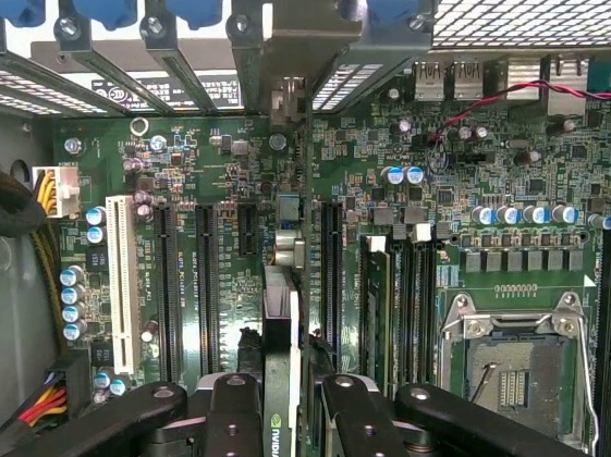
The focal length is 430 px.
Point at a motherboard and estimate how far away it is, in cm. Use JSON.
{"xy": [452, 248], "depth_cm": 21.4}
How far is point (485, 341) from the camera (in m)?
0.22
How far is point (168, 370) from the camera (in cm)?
21.7
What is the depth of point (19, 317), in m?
0.19
